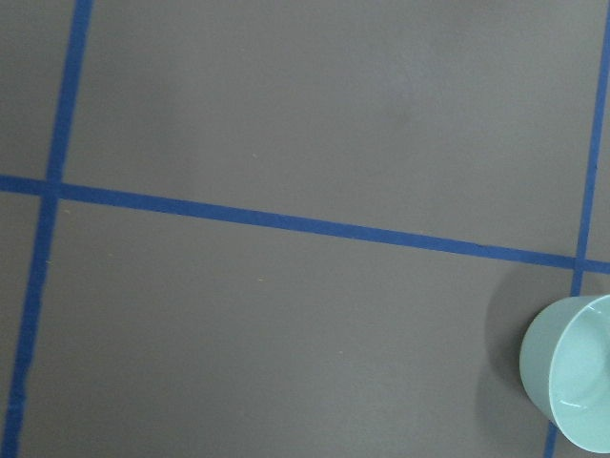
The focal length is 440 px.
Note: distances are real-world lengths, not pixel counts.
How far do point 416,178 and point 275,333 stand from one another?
15.2 cm

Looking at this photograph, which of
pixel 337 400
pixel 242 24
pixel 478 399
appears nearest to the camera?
pixel 242 24

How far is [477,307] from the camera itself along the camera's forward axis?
344 mm

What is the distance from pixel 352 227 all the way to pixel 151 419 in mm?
187

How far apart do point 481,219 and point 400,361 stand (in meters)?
0.12

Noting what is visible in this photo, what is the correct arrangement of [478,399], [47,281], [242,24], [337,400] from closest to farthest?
1. [47,281]
2. [242,24]
3. [337,400]
4. [478,399]

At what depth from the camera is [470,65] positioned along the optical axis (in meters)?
0.33

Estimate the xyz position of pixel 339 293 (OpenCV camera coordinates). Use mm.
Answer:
(25, 45, 318)

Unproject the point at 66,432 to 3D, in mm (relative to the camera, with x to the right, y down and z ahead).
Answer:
(-152, 128, 280)

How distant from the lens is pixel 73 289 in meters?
0.28

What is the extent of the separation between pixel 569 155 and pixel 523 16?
11.5 centimetres

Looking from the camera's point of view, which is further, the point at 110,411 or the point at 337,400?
the point at 337,400

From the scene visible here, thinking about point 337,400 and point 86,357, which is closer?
point 86,357

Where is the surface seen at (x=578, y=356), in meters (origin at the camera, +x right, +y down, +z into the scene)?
(0.225, 0.103, 0.363)

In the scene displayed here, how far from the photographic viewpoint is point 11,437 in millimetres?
273

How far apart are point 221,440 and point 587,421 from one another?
0.941ft

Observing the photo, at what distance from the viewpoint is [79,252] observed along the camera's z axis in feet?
0.91

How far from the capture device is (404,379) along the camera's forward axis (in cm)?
33.2

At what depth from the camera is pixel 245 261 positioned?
0.30 meters

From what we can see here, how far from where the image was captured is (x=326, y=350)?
317 millimetres

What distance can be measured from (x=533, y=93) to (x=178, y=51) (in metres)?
0.27

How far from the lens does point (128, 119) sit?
28.1cm

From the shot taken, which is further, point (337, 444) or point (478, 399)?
point (478, 399)
